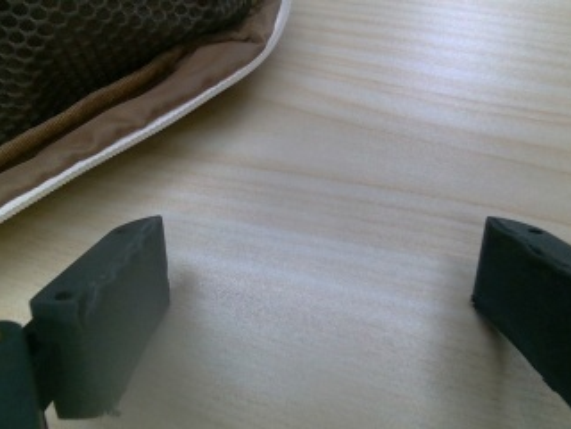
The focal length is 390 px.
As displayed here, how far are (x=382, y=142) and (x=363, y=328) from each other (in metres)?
0.071

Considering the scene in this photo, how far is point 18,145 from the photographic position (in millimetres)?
132

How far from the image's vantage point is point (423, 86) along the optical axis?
160 mm

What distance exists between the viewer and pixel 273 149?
0.491 feet

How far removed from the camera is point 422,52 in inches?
6.64

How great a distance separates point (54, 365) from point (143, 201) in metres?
0.084

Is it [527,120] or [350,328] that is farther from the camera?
[527,120]

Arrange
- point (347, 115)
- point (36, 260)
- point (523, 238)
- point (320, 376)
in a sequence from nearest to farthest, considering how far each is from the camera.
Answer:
point (523, 238)
point (320, 376)
point (36, 260)
point (347, 115)

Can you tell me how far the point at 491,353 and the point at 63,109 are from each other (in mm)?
165

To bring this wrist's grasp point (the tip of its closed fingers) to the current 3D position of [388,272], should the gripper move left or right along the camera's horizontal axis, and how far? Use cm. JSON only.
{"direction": "right", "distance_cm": 2.4}

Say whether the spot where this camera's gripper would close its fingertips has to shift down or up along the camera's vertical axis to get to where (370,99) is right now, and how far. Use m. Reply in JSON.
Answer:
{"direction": "up", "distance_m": 0.054}

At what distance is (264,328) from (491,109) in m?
0.122

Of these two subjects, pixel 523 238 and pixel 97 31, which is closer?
pixel 523 238

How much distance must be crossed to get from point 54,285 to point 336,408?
0.081 m

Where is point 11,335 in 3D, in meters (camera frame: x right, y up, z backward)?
(-0.043, -0.019, -0.060)

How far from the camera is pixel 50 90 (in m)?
0.135

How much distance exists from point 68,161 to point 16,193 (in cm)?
1.8

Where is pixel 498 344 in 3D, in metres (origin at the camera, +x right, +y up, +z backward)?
(0.064, -0.039, -0.115)

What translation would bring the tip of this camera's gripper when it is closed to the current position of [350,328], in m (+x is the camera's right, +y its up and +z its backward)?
(0.010, -0.029, -0.007)

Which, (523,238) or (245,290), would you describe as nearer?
(523,238)

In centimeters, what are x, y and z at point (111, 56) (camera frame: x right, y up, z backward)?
(-6.3, 5.7, -13.9)

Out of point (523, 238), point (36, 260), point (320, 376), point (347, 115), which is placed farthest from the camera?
point (347, 115)

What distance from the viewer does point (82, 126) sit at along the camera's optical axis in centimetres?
13.7

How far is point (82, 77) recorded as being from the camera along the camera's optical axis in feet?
0.456

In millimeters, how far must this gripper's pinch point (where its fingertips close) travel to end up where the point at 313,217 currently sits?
25

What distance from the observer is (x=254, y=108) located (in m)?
0.159

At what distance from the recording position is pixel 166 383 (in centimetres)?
11.4
